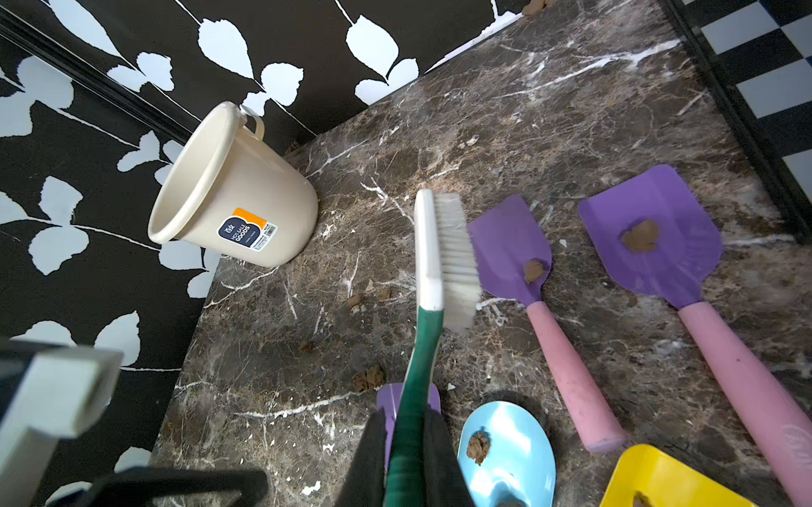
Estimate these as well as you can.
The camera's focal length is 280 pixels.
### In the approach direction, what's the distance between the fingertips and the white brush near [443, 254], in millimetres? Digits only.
61

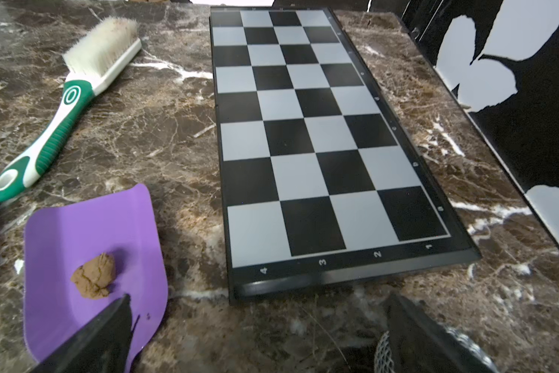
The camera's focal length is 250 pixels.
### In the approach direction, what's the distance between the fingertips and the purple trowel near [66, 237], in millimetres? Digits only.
49

